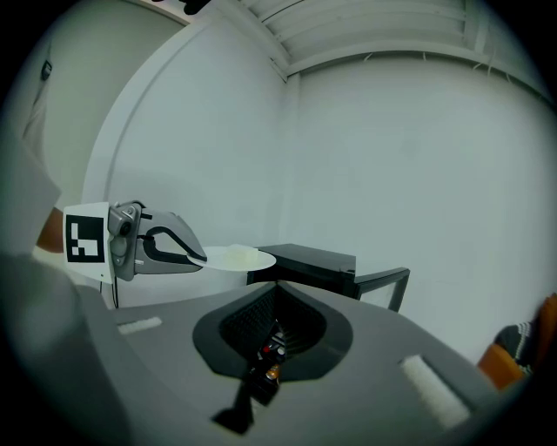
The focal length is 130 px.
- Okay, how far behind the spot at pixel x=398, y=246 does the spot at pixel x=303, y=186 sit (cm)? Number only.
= 32.7
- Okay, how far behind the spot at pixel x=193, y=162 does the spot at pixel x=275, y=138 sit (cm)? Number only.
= 41.8
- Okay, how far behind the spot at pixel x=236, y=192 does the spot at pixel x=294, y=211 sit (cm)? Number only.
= 15.9
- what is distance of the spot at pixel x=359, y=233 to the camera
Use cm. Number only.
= 65.9
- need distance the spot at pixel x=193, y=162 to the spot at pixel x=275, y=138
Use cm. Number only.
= 67.1
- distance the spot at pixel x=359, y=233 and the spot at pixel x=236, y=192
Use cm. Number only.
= 72.7
